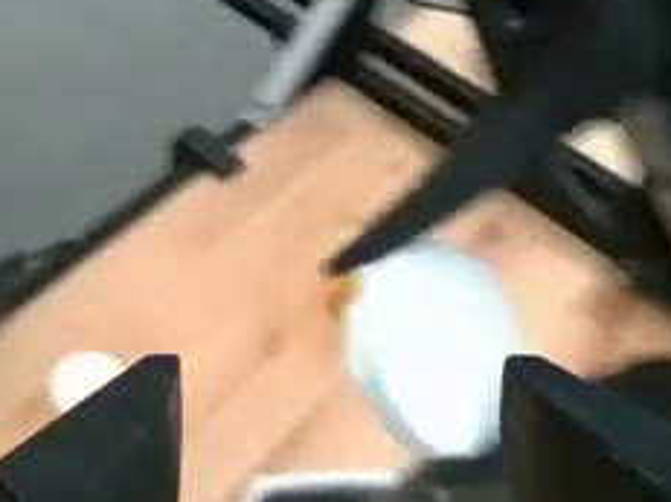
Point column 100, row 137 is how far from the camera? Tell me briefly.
Depth: 1.870 meters.
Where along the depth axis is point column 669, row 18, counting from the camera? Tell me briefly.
0.197 meters.
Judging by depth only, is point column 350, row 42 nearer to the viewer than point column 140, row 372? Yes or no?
no
